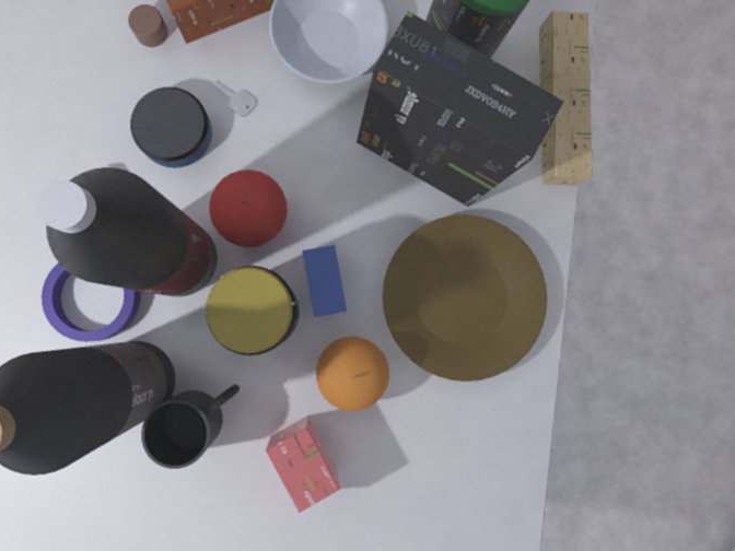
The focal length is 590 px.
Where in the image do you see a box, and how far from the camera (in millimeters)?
(572, 88), 675 millimeters

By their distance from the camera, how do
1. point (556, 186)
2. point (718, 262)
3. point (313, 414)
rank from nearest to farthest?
point (313, 414) < point (556, 186) < point (718, 262)

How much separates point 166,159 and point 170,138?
0.076 feet

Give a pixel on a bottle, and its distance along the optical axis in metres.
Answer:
[62, 405], 0.391 metres

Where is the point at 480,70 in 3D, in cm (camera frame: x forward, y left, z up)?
(49.3, -9.4, 17.1)

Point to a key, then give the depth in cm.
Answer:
(238, 101), 67.6 cm

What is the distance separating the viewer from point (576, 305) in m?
1.62

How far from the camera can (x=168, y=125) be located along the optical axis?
635mm

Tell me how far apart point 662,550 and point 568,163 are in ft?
4.52

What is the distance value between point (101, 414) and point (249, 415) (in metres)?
0.25

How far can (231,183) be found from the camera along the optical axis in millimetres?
600

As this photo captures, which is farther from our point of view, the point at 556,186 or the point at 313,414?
the point at 556,186

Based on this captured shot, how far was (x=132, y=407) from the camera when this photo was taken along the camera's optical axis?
49.6cm

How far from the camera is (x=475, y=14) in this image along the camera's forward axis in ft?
1.82

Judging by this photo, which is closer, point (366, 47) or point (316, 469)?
point (316, 469)

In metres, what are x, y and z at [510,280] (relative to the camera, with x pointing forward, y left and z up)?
(0.686, -0.165, -0.006)

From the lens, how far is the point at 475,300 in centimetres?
68.3

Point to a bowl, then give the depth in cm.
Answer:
(328,36), 69.1 cm

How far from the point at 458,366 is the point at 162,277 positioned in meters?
0.34

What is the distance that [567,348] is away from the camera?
63.34 inches

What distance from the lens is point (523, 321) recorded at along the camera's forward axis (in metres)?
0.68
